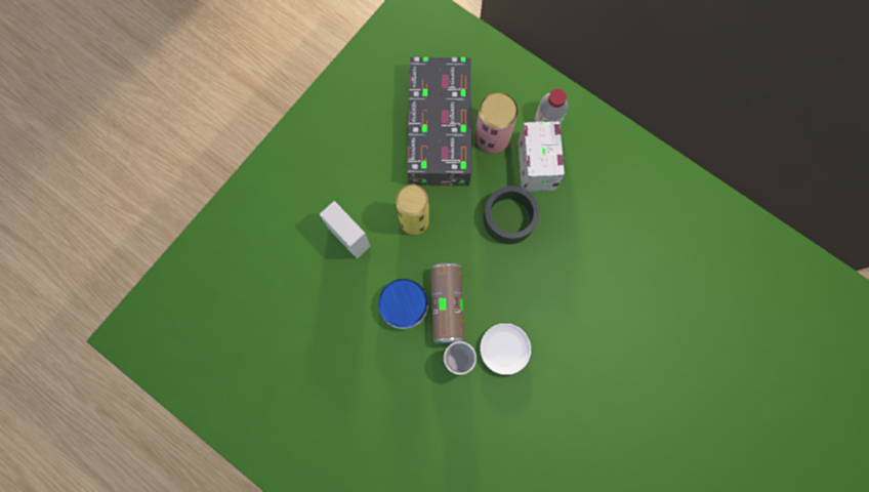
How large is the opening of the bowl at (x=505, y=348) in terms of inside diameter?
Roughly 8.4 centimetres
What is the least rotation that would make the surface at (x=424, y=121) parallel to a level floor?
Roughly 0°
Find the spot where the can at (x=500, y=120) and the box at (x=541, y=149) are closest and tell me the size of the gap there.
Roughly 1.6 centimetres
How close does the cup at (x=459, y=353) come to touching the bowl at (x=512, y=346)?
Roughly 1.6 centimetres
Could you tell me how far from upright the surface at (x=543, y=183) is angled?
Roughly 0°
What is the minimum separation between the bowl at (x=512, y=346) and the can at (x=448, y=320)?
Roughly 3.0 centimetres
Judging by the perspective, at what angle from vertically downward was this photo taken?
Roughly 13°
